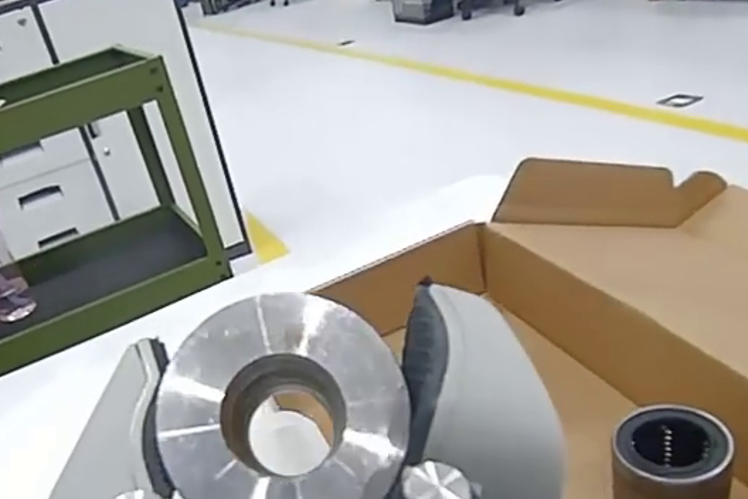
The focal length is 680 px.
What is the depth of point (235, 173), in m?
2.899
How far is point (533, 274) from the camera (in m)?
0.495
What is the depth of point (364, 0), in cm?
536.4
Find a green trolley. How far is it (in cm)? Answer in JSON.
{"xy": [78, 282], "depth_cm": 128.6}
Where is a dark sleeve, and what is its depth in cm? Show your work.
Pixel: (670, 488)
Edge pixels: (612, 489), (730, 489)
Apparent size = 730 - 612 = 118 px
Real size ~ 5.0 cm
Depth = focal length * real size / apparent size = 680 * 5.0 / 118 = 28.8 cm
